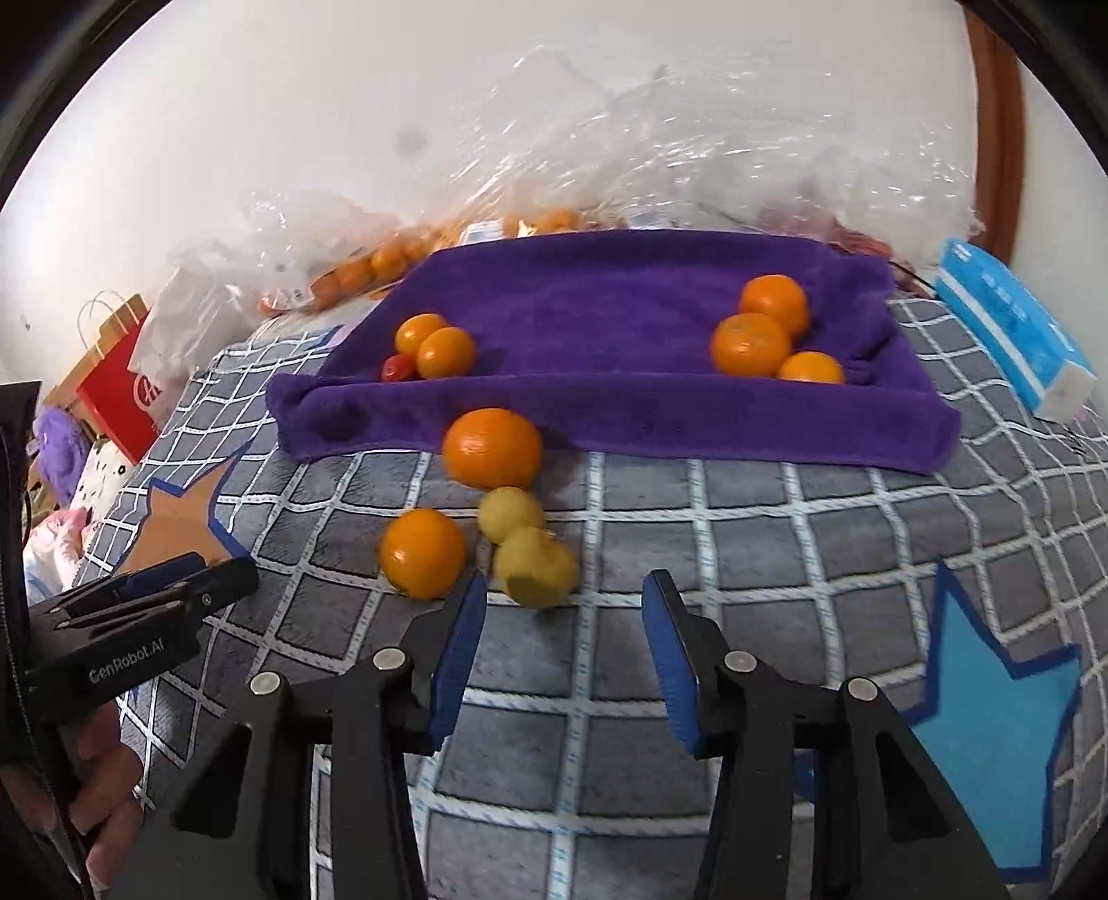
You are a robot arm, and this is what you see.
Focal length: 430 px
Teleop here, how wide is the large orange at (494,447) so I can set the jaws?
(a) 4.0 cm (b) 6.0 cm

a

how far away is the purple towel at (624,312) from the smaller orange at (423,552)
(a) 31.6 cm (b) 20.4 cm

b

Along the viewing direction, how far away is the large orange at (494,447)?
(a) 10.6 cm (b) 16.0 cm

b

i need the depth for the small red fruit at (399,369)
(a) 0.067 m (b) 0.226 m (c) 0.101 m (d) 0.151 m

b

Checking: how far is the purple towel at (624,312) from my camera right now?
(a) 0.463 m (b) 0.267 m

b

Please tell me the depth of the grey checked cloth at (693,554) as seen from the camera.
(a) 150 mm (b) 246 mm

a

